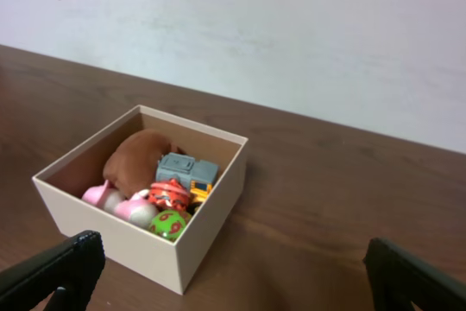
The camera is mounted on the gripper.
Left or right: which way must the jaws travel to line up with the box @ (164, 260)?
left
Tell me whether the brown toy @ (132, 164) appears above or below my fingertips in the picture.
above
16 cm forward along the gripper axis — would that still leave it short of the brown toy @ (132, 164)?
yes
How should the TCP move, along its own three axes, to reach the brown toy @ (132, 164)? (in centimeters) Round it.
left: 13 cm, then down: 9 cm, then forward: 25 cm
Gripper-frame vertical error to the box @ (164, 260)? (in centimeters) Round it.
down: 14 cm
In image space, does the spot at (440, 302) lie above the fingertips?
no
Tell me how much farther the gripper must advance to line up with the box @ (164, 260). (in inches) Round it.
5 in
